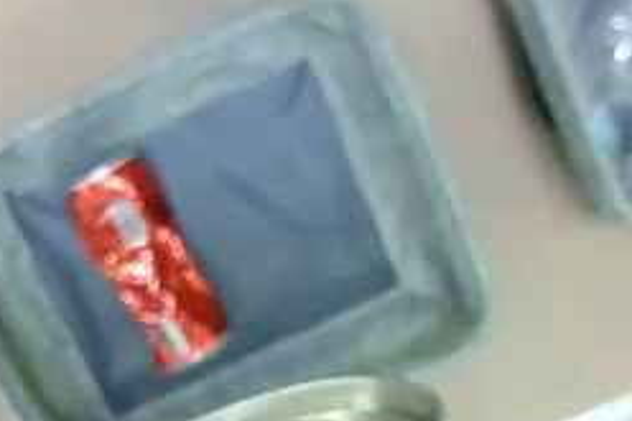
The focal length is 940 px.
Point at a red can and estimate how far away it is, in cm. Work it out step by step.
Position in the image: (121, 213)
Endpoints: (99, 170), (195, 362)
Apparent size = sqrt((195 - 99)**2 + (362 - 170)**2) = 215 px
True size ~ 12.4 cm
Depth = focal length * true size / apparent size = 940 * 12.4 / 215 = 54.2 cm
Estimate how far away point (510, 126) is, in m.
0.56
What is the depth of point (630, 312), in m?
0.59
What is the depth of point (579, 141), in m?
0.51
